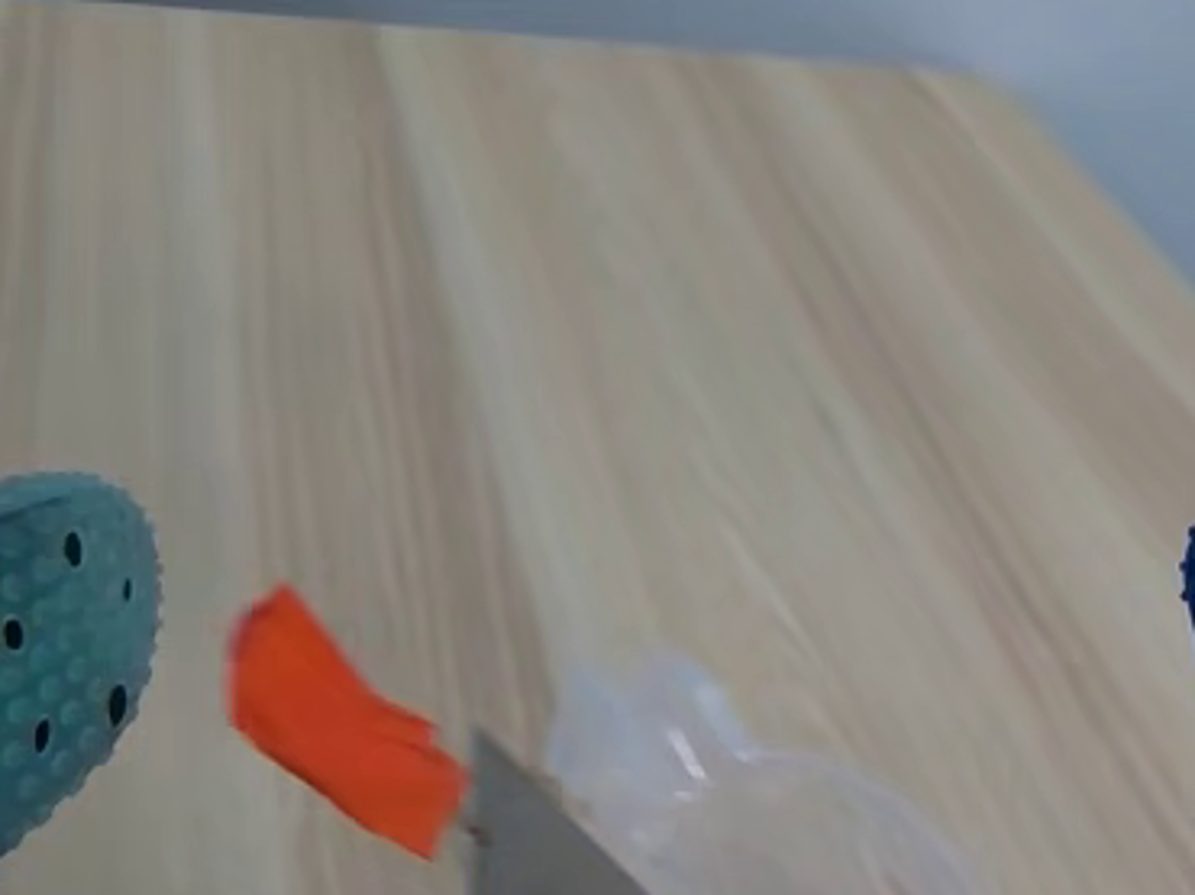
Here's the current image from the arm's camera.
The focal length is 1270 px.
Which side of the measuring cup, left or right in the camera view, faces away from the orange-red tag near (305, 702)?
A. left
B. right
B
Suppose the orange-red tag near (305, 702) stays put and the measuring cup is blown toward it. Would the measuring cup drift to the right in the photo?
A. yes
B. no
B
